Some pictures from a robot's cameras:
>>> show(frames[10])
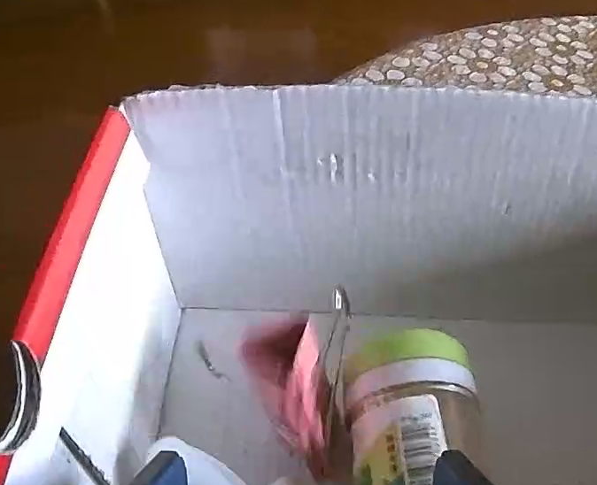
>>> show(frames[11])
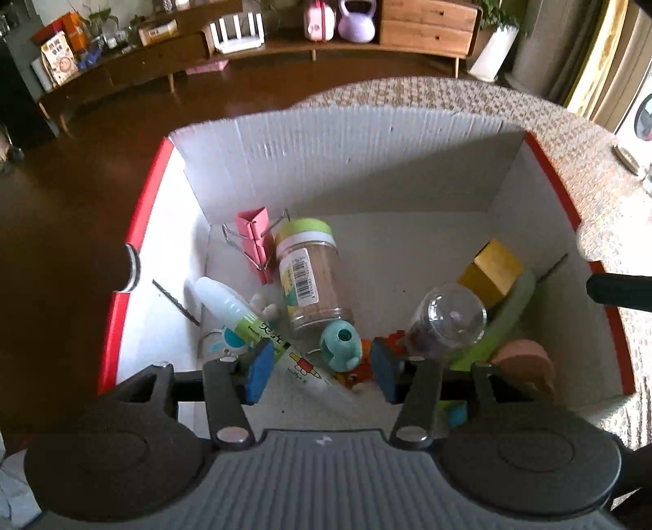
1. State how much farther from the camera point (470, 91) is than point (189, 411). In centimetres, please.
20.6
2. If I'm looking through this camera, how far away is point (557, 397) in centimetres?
15.9
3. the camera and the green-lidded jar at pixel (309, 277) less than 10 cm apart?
No
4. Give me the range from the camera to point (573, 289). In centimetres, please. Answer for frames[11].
15.2
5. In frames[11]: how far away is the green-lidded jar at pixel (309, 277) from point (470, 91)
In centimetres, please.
43.9
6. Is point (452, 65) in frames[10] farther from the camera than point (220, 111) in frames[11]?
No
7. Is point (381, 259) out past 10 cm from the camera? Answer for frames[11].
Yes
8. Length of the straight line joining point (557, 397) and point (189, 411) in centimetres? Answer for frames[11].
27.1
